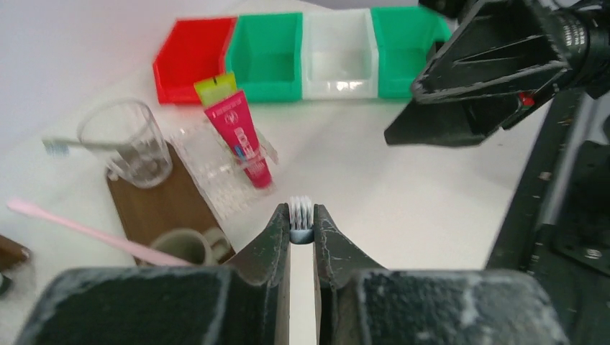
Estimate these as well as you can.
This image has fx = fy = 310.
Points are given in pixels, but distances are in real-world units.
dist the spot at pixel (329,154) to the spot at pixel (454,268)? 22.2 centimeters
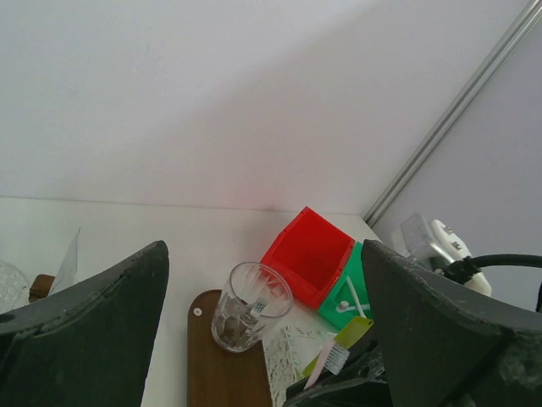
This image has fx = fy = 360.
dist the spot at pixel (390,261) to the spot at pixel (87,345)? 8.8 centimeters
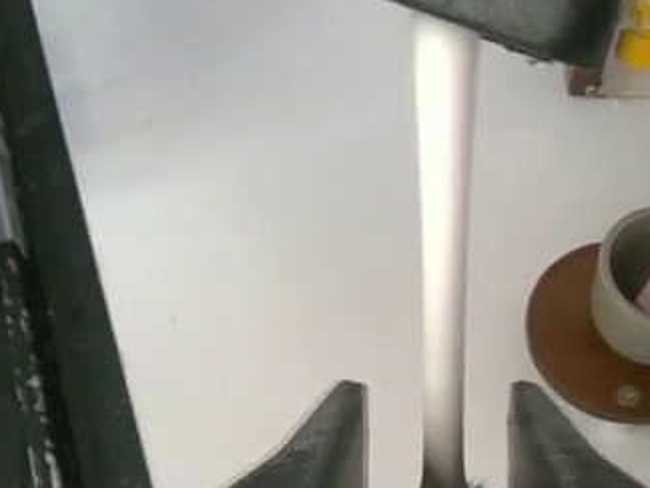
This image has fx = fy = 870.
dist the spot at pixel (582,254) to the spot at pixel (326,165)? 16.7 centimeters
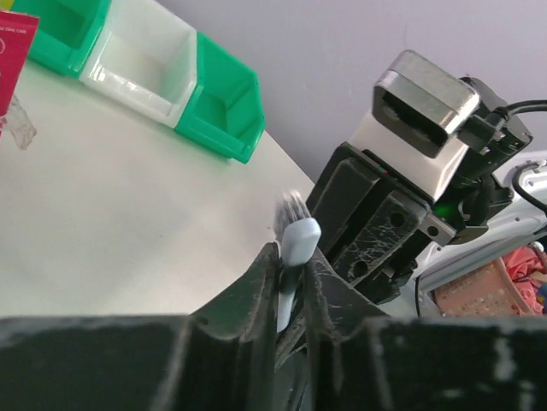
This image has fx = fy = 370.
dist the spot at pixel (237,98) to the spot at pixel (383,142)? 48.5 centimeters
